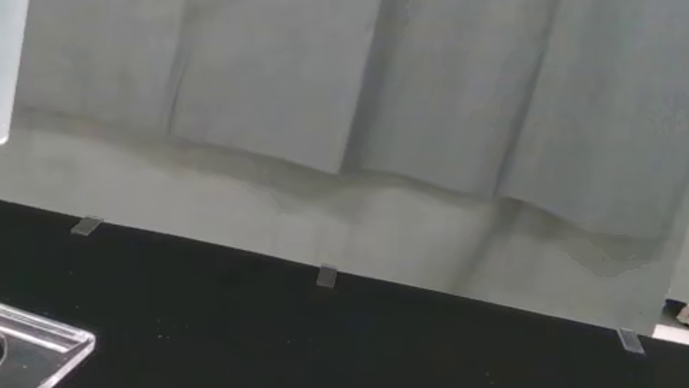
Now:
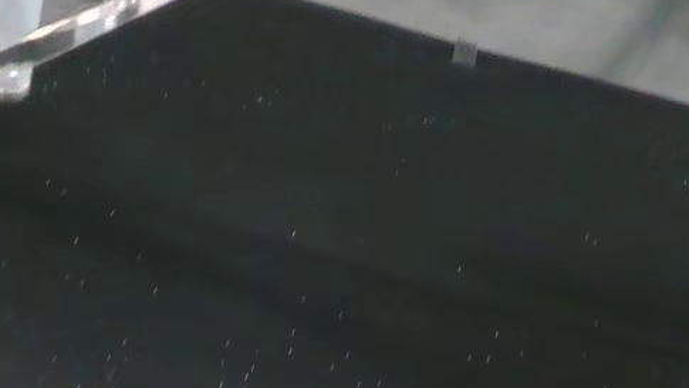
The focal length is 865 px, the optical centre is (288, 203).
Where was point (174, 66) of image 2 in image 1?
[93, 310]
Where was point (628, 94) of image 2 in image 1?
[452, 301]
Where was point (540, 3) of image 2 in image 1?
[406, 214]
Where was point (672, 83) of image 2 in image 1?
[521, 272]
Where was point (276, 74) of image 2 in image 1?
[173, 309]
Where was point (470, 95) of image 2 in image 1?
[327, 313]
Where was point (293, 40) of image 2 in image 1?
[189, 278]
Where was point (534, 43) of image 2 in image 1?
[406, 246]
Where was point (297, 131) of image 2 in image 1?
[187, 357]
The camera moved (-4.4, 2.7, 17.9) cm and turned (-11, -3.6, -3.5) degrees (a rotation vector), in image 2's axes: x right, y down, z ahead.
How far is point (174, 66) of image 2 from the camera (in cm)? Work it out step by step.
Same point in image 1: (93, 310)
Lens distortion: small
Without the rotation = (93, 310) rotated by (11, 3.6, 3.5) degrees = (149, 133)
Parallax in y = 133 - 66 = 67 px
Pixels from centre = 133 - 203 = -70 px
Depth = (focal length * move down - pixels from centre * move ahead) / parallax = (865 * 2.7 - (-70) * 17.9) / 67 = (2335.5 - (-1253)) / 67 = 3588.5 / 67 = 53.6 cm
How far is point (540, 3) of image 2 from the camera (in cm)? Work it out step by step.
Same point in image 1: (406, 214)
Lens distortion: small
Without the rotation = (406, 214) rotated by (11, 3.6, 3.5) degrees = (469, 55)
Parallax in x = 469 - 540 = -71 px
Pixels from centre = 469 - 288 = 181 px
Depth = (focal length * move right - pixels from centre * move ahead) / parallax = (865 * (-4.4) - 181 * 17.9) / (-71) = (-3806 - 3239.9) / (-71) = -7045.9 / (-71) = 99.2 cm
